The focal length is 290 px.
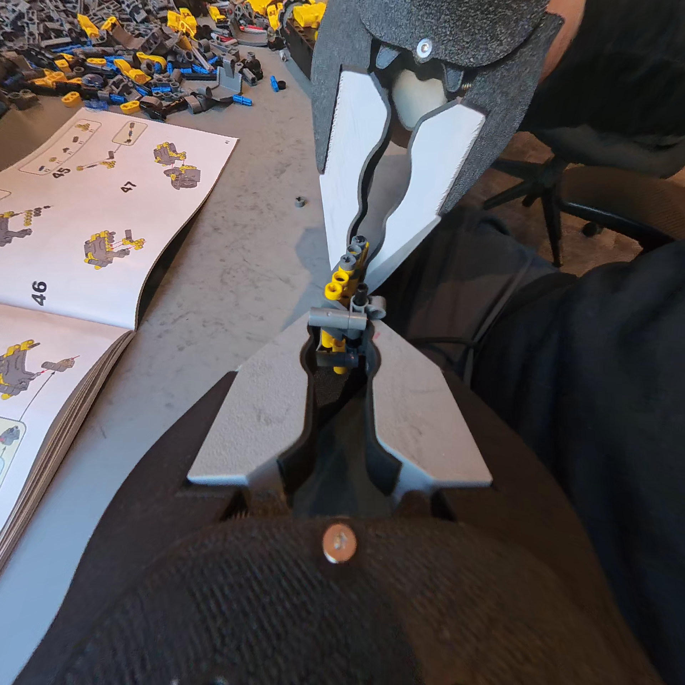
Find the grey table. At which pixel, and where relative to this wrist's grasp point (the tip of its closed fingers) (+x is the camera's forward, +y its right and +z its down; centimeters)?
[229, 259], offset (3.3, -7.2, -3.8)

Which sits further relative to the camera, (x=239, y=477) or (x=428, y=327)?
(x=428, y=327)

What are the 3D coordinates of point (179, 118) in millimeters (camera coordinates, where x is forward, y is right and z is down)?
(240, -136, -188)

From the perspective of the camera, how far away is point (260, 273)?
183 millimetres

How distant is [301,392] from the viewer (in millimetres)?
87

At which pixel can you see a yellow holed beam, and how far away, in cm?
[339,283], 13.1 cm

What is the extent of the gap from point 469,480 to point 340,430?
0.314ft

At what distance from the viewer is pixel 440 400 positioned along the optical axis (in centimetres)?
8.4

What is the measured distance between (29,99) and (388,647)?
384mm

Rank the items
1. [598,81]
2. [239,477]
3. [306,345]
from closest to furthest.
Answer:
[239,477] → [306,345] → [598,81]

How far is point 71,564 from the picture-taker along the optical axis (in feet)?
0.376

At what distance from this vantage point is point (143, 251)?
0.165 m

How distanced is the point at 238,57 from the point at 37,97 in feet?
0.573

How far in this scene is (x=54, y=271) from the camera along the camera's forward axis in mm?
154

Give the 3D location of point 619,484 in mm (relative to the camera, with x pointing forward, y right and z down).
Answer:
(133, 128, 66)

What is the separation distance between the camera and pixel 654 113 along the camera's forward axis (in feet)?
0.719

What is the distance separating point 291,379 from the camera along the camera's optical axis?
91 mm

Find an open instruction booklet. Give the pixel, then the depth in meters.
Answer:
(92, 222), 0.172 meters

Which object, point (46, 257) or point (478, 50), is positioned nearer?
point (478, 50)

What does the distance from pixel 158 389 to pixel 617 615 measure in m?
0.171
